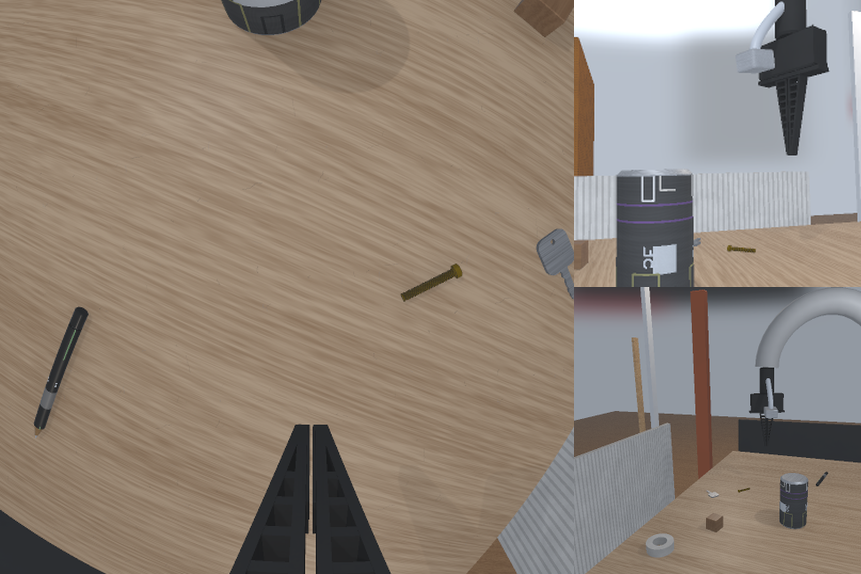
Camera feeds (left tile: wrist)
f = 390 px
the bolt at (434, 282) range from camera (m) = 0.232
sensor-to-cube at (546, 13) distance (m) = 0.180
the pen at (59, 367)–the cube at (546, 13) distance (m) = 0.432
spatial distance the surface at (421, 389) to the surface at (423, 442) (m) = 0.044
dist the bolt at (434, 282) to the key at (557, 257) (m) = 0.097
the key at (557, 257) observed depth (m) = 0.225
